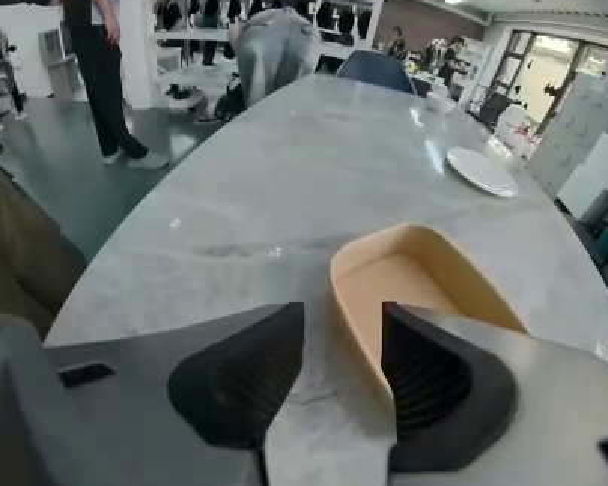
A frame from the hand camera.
Need depth of the surface at (422, 202) from the camera. [cm]
approximately 28.7 cm

Need depth of the surface at (370, 342) from the camera. [cm]
approximately 17.4 cm

Need depth of the surface at (234, 145) from the camera. [cm]
approximately 33.3 cm

Need depth of the surface at (250, 178) from the camera. [cm]
approximately 28.7 cm

Need depth of the surface at (363, 89) from the camera. [cm]
approximately 63.2 cm

Need depth of the surface at (489, 103) from the camera. [cm]
approximately 252.0 cm

In this picture, how far from the camera is the surface at (170, 322)? [cm]
approximately 17.3 cm

